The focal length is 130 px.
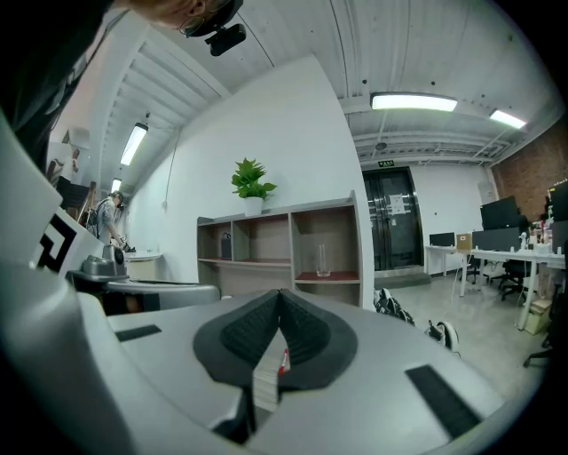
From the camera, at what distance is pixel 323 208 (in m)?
0.485

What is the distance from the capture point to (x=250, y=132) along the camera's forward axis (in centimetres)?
83.3

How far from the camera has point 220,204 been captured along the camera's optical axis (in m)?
0.866

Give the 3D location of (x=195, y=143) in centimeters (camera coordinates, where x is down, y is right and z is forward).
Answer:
(-85.2, -92.8, 113.8)

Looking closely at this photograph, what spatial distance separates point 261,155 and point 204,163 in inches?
23.93

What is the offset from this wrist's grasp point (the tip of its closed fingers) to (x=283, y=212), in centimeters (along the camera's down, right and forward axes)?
(-9.9, 0.6, 42.9)

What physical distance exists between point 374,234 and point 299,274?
3104 mm

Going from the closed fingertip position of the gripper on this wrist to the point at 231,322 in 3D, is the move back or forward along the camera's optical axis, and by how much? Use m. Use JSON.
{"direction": "back", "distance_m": 0.047}

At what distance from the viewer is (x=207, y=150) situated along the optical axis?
3.351ft

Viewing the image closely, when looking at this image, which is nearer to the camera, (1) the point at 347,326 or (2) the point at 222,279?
(1) the point at 347,326

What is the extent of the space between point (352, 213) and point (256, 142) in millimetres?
740

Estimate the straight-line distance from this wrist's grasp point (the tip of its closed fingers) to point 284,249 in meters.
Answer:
0.561

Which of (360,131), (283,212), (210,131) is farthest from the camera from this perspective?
(360,131)

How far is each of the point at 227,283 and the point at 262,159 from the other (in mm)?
817

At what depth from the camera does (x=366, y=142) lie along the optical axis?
1.923 meters

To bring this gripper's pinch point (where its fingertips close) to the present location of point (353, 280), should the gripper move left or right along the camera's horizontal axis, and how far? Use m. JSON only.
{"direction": "right", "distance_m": 0.252}

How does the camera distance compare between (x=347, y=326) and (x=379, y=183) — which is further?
(x=379, y=183)

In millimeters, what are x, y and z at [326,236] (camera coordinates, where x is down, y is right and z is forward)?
(57, 194, 594)

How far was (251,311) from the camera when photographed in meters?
0.077

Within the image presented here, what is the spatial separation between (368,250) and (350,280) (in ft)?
0.600

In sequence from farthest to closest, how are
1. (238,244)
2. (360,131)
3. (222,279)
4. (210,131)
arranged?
(360,131) → (210,131) → (222,279) → (238,244)

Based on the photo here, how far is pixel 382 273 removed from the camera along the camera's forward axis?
8.447ft

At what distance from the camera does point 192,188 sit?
104.5cm

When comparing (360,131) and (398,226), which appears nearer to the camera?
(360,131)

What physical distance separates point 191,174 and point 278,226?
105.3 centimetres

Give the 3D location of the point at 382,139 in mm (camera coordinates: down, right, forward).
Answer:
(-1459, 1700, 1781)

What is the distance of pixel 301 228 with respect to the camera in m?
0.634
